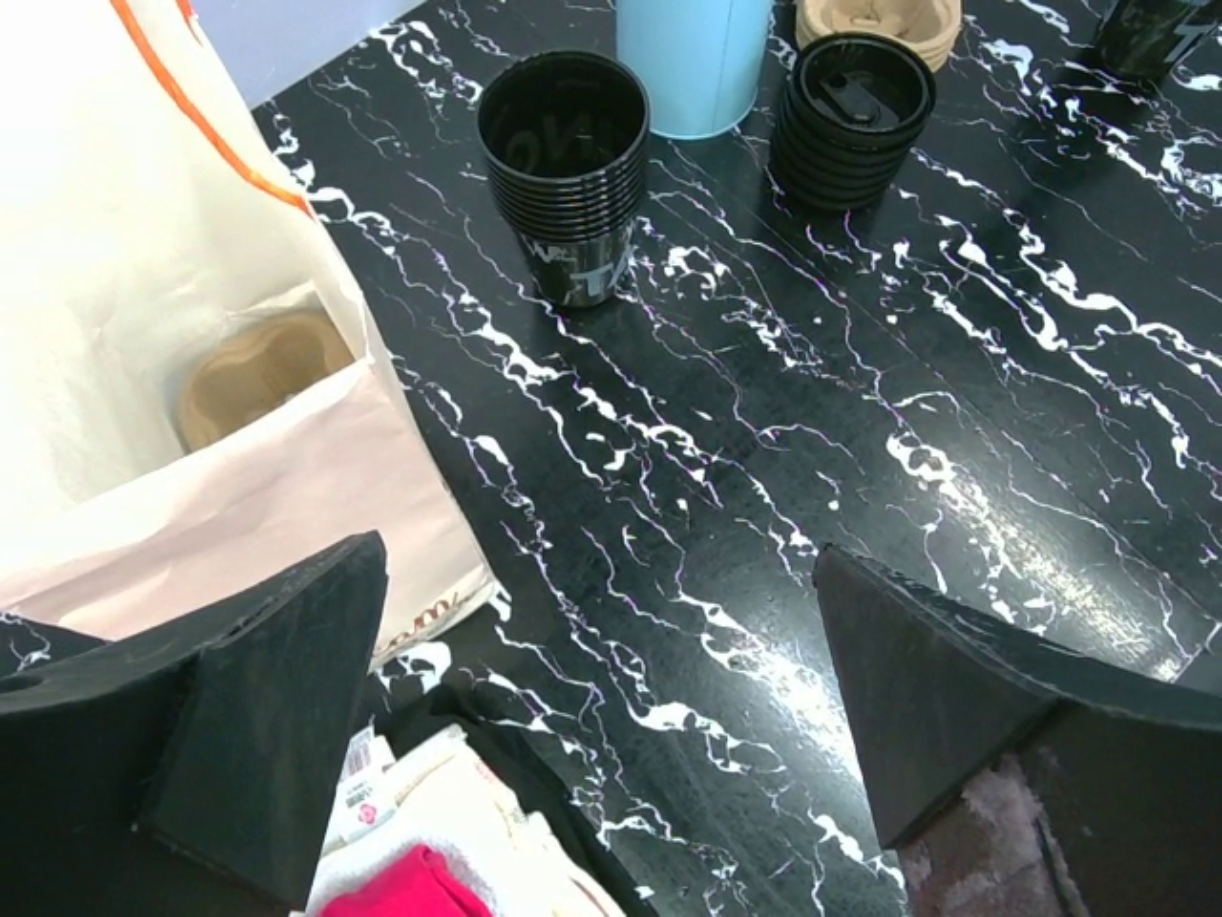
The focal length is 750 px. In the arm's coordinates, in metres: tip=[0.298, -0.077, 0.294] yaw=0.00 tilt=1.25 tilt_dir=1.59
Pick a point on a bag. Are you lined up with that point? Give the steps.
Bag: pixel (159, 234)
Going straight down, the gripper lands at: (624, 691)
Offset right in the image: about -0.228 m
Offset up in the image: about 0.200 m
Image right, in the arm's axes = (cos(yaw), sin(yaw)) = (cos(0.00), sin(0.00)) = (1.000, 0.000)
Image up, in the arm's axes = (-sin(yaw), cos(yaw)) = (0.000, 1.000)
Move = offset right * image right + offset up * image up = -0.228 * (1.000, 0.000) + 0.200 * (0.000, 1.000) = (-0.228, 0.200) m
New position = tip + move = (0.298, -0.077) + (-0.228, 0.200) = (0.070, 0.123) m
Distance to move = sqrt((-0.228)^2 + 0.200^2) = 0.303 m
Lined up (within 0.02 m)? 0.303 >= 0.02, so no
